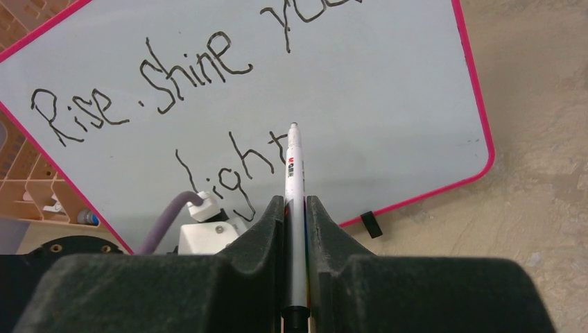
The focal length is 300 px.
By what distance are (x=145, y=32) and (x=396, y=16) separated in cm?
20.8

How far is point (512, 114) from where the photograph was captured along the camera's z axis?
32.9cm

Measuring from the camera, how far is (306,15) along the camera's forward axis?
241 millimetres

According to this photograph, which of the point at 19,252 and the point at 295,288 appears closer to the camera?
the point at 295,288

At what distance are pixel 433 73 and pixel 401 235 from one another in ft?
0.552

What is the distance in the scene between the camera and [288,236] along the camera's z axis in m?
0.092

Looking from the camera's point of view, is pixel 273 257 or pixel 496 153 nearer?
pixel 273 257

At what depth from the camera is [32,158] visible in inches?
23.17

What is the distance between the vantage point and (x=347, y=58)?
0.830 ft

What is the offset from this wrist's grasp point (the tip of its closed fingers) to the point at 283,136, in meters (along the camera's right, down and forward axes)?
(-0.014, -0.049, 0.138)

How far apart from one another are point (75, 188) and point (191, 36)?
21.6 cm

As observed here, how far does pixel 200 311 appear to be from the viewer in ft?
0.099

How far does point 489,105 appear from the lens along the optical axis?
0.343 m

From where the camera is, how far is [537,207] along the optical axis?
0.945ft

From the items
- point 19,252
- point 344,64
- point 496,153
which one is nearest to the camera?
point 344,64

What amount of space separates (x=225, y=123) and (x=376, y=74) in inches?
5.65

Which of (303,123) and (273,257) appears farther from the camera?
(303,123)

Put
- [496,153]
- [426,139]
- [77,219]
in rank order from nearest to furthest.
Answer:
[426,139] → [496,153] → [77,219]

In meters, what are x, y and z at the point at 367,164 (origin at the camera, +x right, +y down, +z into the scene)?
(0.066, -0.007, 0.294)

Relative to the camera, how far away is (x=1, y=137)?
0.616 meters

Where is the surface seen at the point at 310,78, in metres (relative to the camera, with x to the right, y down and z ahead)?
(0.009, -0.081, 0.262)

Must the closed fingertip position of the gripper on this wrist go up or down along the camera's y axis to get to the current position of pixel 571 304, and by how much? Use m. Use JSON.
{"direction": "down", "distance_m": 0.097}

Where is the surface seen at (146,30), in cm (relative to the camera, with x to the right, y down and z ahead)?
(-13.0, -11.9, 25.3)

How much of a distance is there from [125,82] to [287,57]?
15.1 cm

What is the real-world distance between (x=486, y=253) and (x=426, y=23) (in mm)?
219

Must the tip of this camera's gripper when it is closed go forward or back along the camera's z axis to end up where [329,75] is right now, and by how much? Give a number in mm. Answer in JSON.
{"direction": "forward", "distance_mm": 110}

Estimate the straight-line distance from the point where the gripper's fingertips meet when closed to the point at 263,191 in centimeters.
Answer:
16.9
